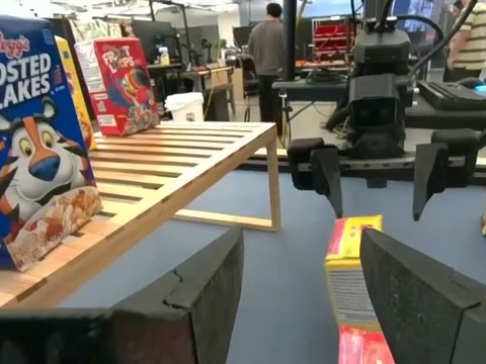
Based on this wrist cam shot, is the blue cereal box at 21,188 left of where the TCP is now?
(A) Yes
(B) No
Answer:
(A)
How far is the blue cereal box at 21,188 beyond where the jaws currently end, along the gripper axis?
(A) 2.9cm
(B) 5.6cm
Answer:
(B)
